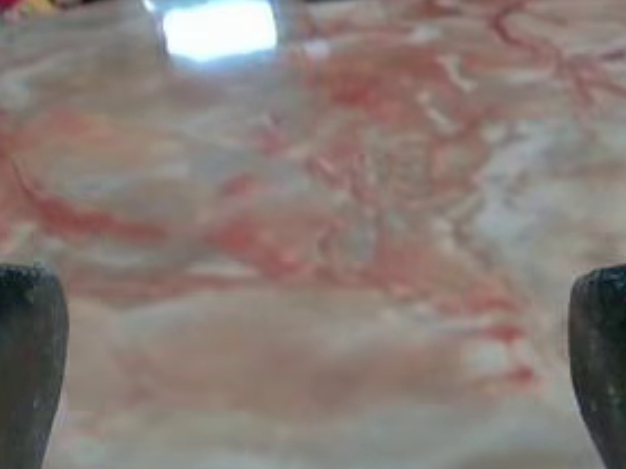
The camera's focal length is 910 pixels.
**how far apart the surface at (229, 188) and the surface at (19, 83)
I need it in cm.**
32.6 cm.

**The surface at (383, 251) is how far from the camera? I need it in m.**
0.358 m.

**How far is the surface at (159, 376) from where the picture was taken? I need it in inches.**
12.0 in.

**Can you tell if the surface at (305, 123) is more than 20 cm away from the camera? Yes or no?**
Yes.

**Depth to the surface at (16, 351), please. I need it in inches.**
3.2 in.

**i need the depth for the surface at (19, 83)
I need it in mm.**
684 mm.

